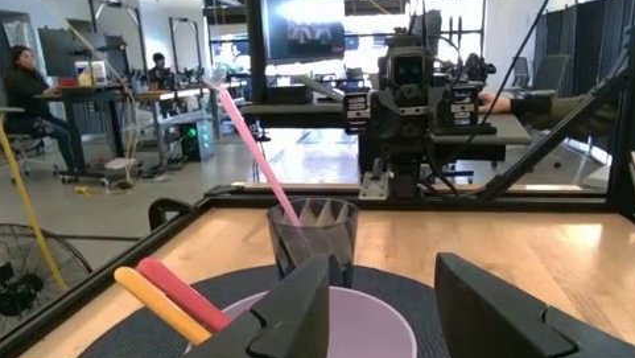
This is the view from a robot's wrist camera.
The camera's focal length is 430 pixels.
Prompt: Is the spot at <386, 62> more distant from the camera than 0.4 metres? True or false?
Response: true

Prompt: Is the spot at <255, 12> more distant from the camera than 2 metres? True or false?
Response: false

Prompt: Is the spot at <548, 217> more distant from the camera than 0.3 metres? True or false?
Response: true

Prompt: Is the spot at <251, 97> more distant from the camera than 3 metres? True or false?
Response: false

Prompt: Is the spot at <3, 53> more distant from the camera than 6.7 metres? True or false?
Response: false

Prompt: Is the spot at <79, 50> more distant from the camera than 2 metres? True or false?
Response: true

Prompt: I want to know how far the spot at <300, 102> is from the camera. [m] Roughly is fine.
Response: 1.2 metres

